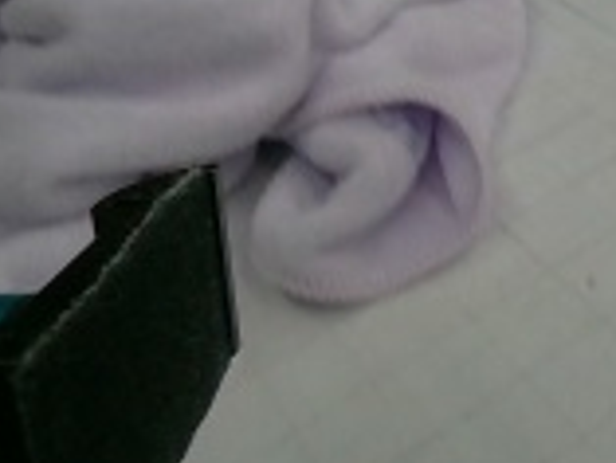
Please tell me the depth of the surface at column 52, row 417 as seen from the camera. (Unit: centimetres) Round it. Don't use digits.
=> seven centimetres
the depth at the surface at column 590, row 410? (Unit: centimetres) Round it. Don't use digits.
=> seventeen centimetres
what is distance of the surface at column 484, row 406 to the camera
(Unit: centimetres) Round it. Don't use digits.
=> eighteen centimetres
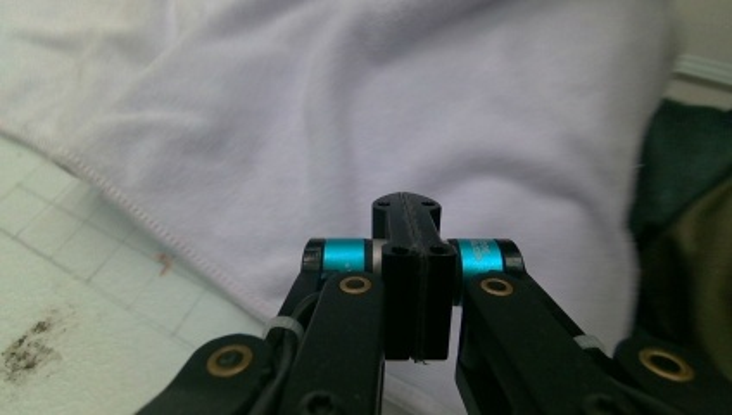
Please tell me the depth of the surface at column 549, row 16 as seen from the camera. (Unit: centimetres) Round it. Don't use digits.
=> twenty-one centimetres
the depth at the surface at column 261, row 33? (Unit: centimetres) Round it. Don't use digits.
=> twenty-two centimetres
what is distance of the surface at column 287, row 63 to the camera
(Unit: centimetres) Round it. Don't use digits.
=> twenty-one centimetres
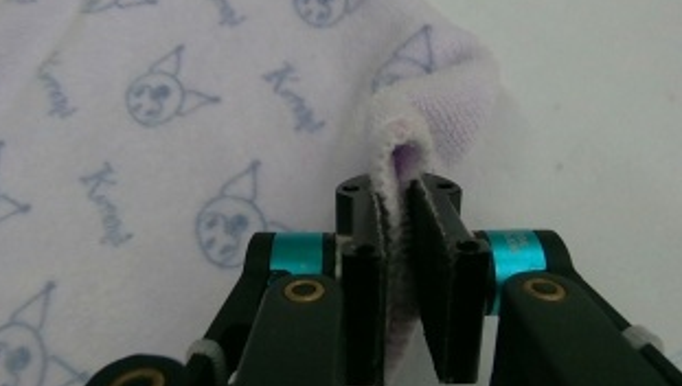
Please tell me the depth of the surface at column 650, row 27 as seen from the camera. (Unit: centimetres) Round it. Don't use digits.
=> fourteen centimetres
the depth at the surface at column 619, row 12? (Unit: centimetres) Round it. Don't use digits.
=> fifteen centimetres
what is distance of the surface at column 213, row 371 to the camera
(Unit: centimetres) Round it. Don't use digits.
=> seven centimetres
